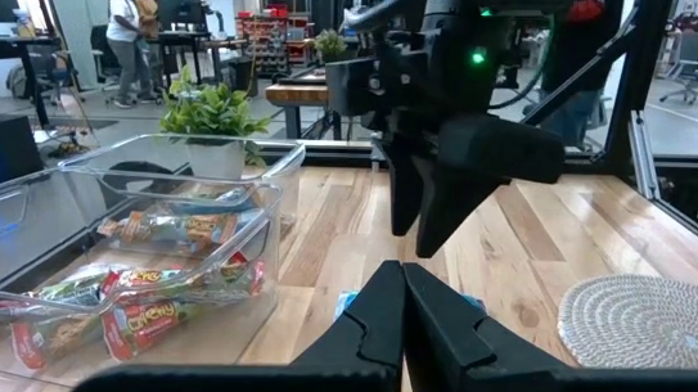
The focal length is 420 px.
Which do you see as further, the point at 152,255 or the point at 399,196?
the point at 152,255

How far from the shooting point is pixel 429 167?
0.862 feet

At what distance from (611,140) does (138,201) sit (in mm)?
745

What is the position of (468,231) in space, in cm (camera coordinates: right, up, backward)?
(15.0, -4.5, -51.2)

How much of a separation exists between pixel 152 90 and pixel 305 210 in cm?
475.7

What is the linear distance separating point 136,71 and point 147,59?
165mm

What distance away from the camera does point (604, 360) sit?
0.983 ft

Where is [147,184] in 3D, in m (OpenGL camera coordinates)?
(-0.253, 0.014, -0.535)

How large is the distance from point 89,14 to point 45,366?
16.625 feet

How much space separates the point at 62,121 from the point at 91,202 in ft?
13.429

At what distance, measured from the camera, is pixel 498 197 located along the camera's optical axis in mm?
621

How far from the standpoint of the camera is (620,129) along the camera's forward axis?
27.21 inches

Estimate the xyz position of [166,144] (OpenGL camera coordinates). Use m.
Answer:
(-0.271, 0.076, -0.634)

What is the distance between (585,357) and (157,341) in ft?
1.101

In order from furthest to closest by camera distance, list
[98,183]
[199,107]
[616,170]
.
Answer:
[616,170] > [199,107] > [98,183]

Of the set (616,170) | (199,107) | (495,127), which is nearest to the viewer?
(495,127)

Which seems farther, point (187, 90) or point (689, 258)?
point (187, 90)

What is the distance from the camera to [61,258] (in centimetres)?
47.2

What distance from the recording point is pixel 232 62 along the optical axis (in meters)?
4.691

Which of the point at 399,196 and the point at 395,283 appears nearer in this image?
the point at 395,283

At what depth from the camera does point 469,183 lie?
26.1 cm

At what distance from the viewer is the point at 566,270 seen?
42.4 cm

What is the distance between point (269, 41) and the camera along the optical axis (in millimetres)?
4622
